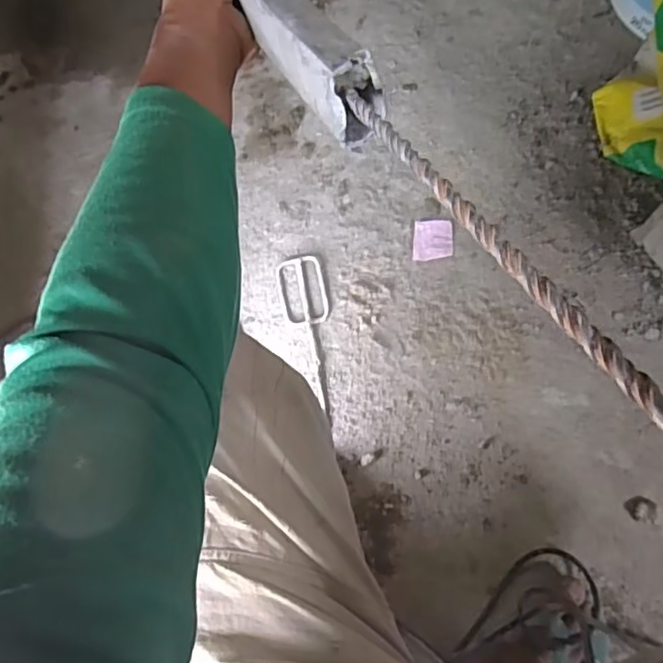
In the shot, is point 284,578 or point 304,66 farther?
point 284,578

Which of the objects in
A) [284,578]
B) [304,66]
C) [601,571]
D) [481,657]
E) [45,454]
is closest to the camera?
[45,454]

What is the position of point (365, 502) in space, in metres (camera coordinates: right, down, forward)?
(0.042, 0.205, 0.745)

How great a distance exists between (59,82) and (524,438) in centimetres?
90.8

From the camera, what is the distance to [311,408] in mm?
434

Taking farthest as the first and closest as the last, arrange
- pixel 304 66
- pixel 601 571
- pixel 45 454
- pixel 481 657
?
pixel 601 571 > pixel 481 657 > pixel 304 66 > pixel 45 454

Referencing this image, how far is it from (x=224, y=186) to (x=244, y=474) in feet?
0.579

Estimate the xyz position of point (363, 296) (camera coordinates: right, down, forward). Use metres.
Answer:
(0.044, -0.050, 0.840)

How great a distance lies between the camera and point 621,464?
738 mm

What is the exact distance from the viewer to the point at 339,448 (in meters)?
0.773

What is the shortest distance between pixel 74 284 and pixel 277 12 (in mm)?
201

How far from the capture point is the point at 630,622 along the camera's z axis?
2.283 ft

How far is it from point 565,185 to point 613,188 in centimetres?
6.7

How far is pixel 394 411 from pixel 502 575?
225mm

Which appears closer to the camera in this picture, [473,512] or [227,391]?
[227,391]

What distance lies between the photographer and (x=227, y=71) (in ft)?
1.352

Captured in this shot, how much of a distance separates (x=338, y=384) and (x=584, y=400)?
12.35 inches

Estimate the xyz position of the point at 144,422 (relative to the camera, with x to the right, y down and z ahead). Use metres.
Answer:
(-0.073, 0.035, 0.241)

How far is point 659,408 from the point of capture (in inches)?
8.00

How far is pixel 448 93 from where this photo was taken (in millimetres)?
952

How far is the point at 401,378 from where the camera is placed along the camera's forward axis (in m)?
0.799

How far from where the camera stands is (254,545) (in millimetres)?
374
